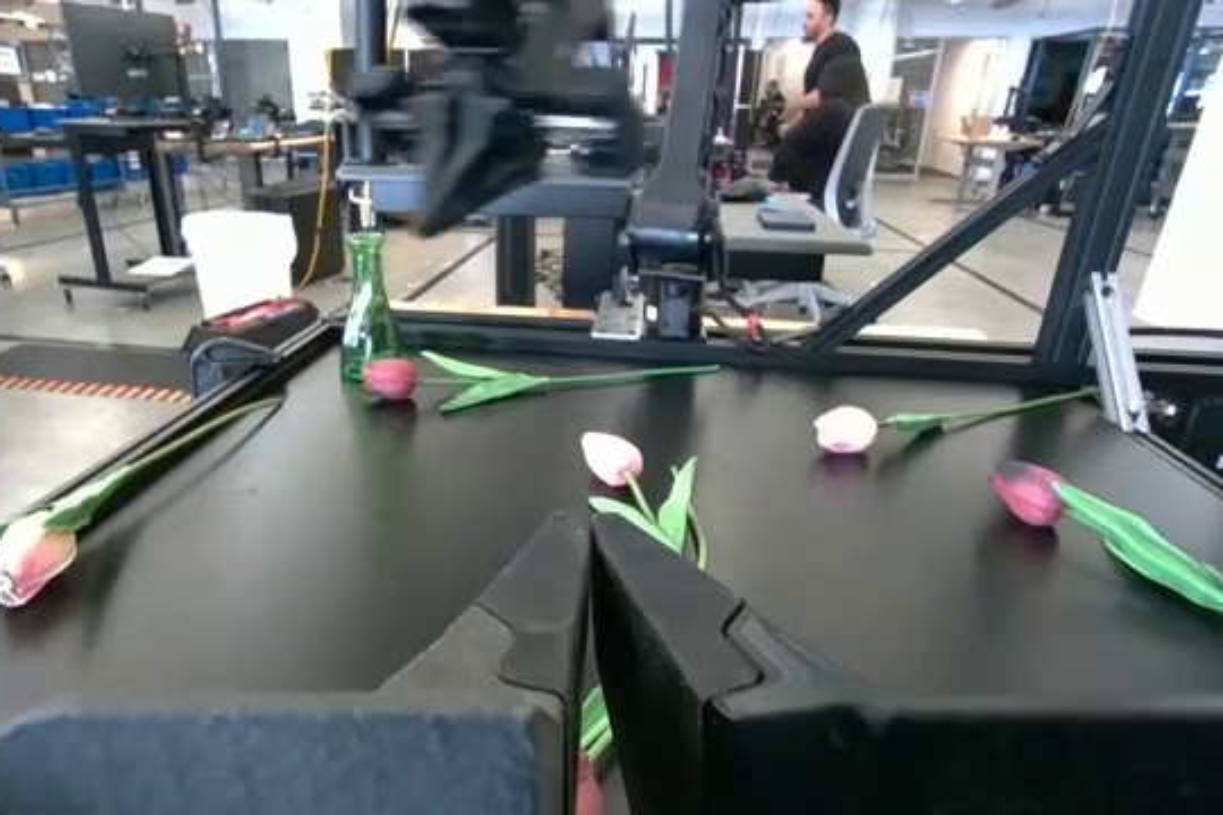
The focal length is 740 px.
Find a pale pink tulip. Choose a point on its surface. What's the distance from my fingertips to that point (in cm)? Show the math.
Where the fingertips would meet: pixel (591, 542), depth ≈ 11.0 cm
Pale pink tulip: pixel (35, 553), depth ≈ 37.3 cm
Ahead = object depth - fingertip depth = 37.3 - 11.0 = 26.3 cm
Right of the fingertips ≈ -26.1 cm
Down from the fingertips ≈ 5.3 cm
Total distance = sqrt(ahead^2 + right^2 + down^2) = sqrt(26.3^2 + (-26.1)^2 + 5.3^2) = 37.4 cm
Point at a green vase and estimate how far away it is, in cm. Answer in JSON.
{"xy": [372, 338], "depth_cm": 66.9}
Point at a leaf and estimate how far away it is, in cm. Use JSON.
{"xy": [494, 388], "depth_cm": 63.6}
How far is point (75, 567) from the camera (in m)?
0.415
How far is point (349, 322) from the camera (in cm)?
67.3
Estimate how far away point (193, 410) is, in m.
0.585
